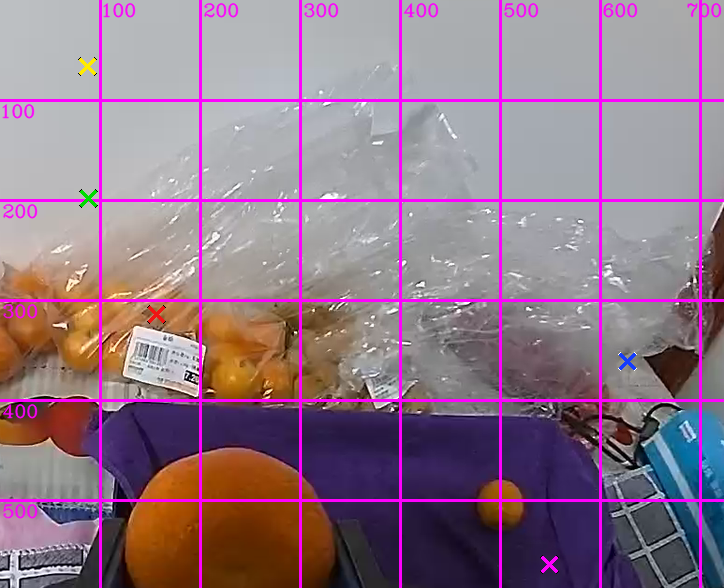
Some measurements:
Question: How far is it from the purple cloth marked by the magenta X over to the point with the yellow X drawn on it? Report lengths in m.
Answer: 0.464m.

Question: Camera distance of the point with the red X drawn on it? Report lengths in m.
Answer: 0.373m.

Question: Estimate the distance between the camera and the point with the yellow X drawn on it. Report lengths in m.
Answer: 0.340m.

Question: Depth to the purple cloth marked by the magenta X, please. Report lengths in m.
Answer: 0.359m.

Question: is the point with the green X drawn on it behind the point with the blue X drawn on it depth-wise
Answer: Nope.

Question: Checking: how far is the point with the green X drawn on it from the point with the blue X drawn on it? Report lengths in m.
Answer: 0.557m.

